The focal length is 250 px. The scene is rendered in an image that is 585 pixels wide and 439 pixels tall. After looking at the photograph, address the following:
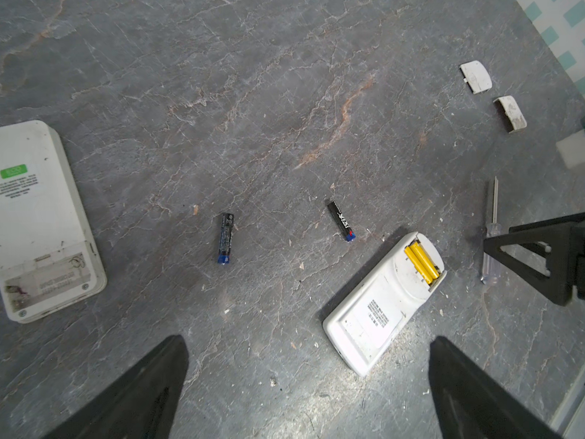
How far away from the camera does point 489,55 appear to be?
1.306ft

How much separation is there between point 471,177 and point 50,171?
1.478 ft

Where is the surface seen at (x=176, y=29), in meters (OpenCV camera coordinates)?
(-0.126, -0.195, 0.271)

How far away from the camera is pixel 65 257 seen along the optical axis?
0.629ft

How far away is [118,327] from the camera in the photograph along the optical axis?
0.20 meters

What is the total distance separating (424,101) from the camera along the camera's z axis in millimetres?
334

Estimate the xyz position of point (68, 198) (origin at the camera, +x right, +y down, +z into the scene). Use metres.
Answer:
(-0.173, -0.015, 0.200)

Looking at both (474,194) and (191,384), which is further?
(474,194)

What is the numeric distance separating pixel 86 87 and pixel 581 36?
81.6 cm

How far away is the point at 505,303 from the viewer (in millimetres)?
287

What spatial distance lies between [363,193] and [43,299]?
28.5 cm

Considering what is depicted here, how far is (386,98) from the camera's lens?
31.9 cm

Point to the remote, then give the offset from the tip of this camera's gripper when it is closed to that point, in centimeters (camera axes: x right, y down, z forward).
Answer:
(371, 311), offset (7.1, 3.3, 13.6)

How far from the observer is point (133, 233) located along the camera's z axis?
0.716 ft

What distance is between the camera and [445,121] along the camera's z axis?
0.34m

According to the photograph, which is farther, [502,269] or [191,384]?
[502,269]

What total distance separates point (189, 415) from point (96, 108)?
0.853 ft

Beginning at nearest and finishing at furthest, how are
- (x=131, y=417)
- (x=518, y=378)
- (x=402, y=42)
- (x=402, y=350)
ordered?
(x=131, y=417) → (x=402, y=350) → (x=518, y=378) → (x=402, y=42)
